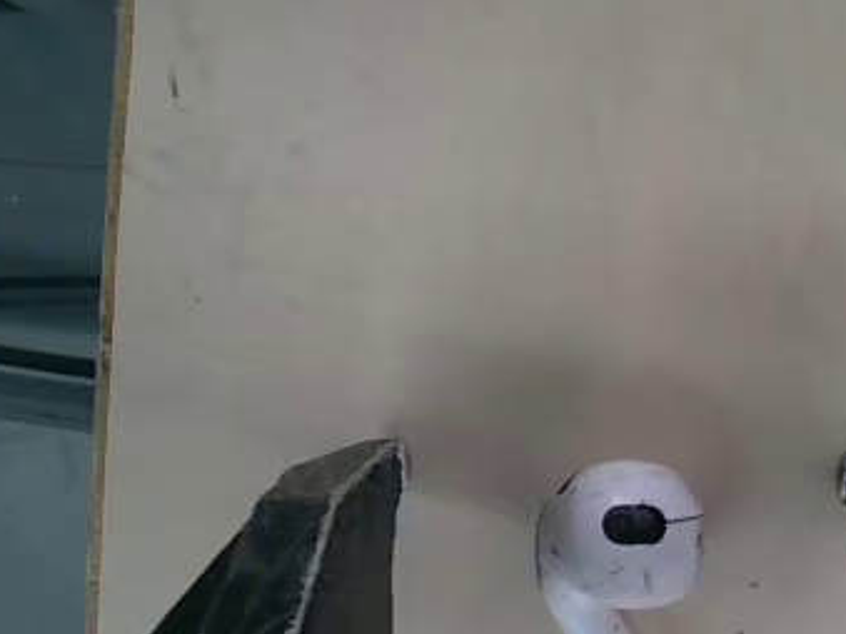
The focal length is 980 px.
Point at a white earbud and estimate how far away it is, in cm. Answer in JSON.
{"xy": [622, 525], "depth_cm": 9.8}
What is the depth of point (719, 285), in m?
0.098
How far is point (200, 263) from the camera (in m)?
0.097
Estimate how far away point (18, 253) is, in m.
0.829
